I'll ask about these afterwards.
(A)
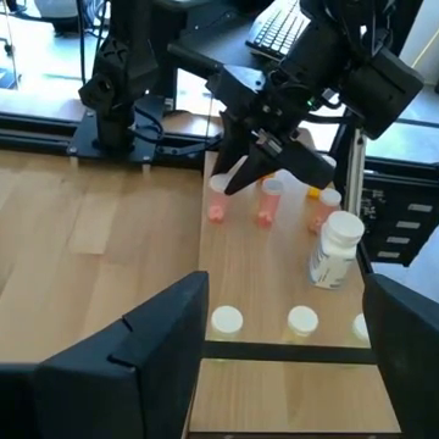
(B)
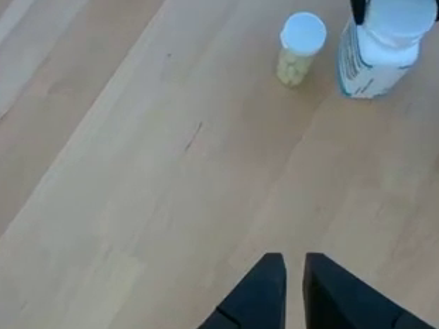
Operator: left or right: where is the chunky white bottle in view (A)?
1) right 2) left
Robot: 1) right
